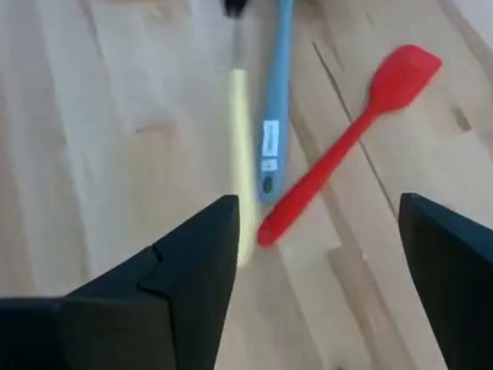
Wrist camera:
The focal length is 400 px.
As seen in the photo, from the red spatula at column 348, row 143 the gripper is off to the left.
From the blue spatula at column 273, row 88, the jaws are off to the right as seen in the photo.
